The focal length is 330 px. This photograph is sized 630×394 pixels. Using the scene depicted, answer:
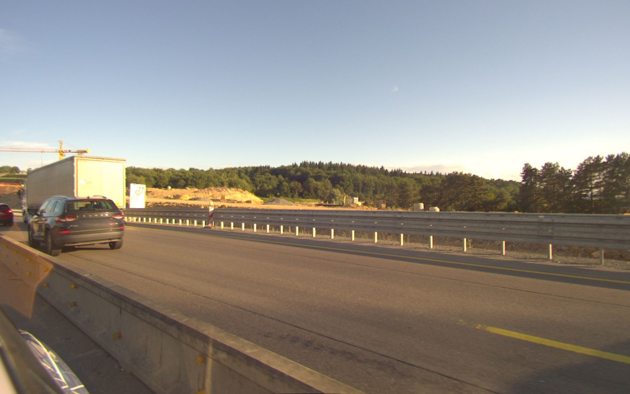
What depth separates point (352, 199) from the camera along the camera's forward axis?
59.6 meters

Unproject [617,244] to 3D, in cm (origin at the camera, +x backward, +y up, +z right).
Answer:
(-712, -102, 669)

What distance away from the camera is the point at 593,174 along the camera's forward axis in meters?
68.7

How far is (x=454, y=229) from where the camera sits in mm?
9488

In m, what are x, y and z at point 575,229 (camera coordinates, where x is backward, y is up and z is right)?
(-7.61, -0.77, 6.16)

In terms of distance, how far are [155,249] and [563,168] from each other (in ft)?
287

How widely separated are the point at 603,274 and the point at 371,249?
5.14 metres

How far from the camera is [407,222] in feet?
34.4

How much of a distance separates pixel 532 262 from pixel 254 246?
7578mm

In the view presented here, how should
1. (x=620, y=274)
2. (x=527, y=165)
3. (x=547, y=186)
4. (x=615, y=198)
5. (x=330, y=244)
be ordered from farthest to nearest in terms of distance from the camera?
(x=527, y=165) → (x=547, y=186) → (x=615, y=198) → (x=330, y=244) → (x=620, y=274)

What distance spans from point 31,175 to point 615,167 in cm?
9162

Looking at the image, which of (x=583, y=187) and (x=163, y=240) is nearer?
(x=163, y=240)

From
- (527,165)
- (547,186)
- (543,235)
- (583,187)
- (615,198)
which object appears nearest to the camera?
(543,235)

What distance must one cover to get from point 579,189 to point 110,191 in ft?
274

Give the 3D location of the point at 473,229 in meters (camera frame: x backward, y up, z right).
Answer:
(-9.14, -0.93, 4.56)

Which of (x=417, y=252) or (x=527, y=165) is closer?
(x=417, y=252)

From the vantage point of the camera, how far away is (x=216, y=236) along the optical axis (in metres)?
14.2

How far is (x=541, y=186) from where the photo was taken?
77103 millimetres

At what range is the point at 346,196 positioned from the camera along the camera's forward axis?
62005mm

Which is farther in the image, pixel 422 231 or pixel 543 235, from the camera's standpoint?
pixel 422 231

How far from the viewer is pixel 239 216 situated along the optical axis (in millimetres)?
16958

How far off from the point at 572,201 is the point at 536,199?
29.6 feet

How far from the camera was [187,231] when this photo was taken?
56.0ft
